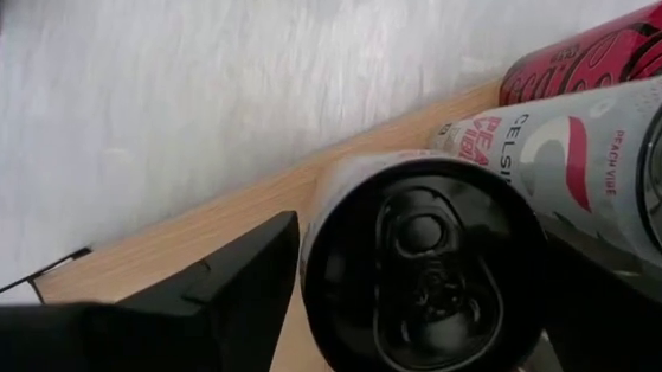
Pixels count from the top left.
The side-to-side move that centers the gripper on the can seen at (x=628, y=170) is 5.9cm to the right.
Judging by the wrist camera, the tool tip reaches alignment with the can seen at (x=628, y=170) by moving up.
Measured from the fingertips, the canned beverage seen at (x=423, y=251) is 1.8cm away.
